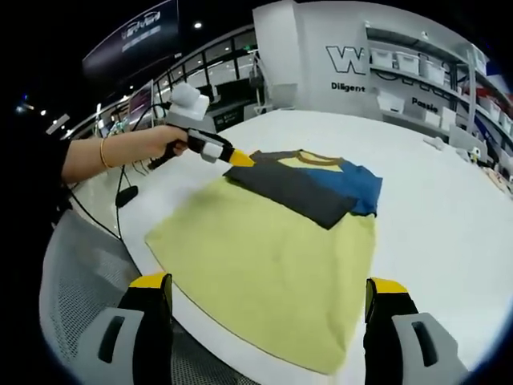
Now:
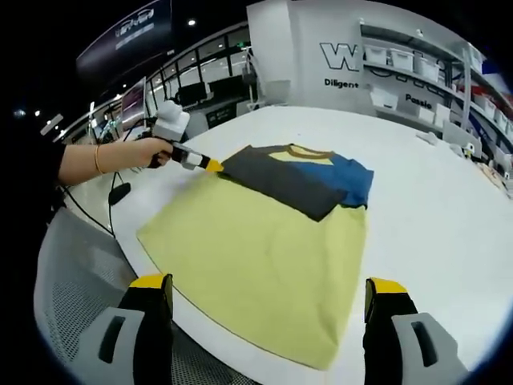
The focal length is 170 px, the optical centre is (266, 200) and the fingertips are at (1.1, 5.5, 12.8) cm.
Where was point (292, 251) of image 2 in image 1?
[302, 259]
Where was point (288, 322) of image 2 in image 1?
[297, 328]
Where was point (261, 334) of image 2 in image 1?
[269, 339]
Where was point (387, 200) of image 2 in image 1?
[396, 206]
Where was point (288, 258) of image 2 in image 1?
[298, 266]
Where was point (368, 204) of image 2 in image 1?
[377, 212]
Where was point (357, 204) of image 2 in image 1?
[367, 212]
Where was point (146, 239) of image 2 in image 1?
[154, 243]
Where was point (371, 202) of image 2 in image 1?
[380, 210]
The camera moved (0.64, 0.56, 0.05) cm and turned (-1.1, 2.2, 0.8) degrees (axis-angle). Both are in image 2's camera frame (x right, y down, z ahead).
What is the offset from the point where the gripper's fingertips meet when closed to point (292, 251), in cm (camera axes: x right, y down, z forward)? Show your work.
Same point in image 1: (302, 259)
Lens distortion: small
With the camera's turn undone = (302, 259) rotated by (1.1, -2.2, -0.8) degrees = (296, 254)
Shift in x = 296 − 292 = 4 px, too small to triangulate
Estimated depth ≈ 21.5 cm
Right of the camera ≈ 3.5 cm
Down from the camera ≈ 6.7 cm
Offset = (right, down, depth) − fingertips = (3.5, 6.7, 21.5) − (1.1, 5.5, 12.8) = (2.4, 1.2, 8.7) cm
Between the fingers? no
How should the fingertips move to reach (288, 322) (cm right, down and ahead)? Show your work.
Same point in image 1: (297, 328)
Lens distortion: too large to triangulate
Estimated depth ≈ 14.5 cm
Right of the camera ≈ 2.4 cm
Down from the camera ≈ 12.9 cm
Offset = (right, down, depth) − fingertips = (2.4, 12.9, 14.5) − (1.1, 5.5, 12.8) = (1.3, 7.4, 1.7) cm
Between the fingers? no
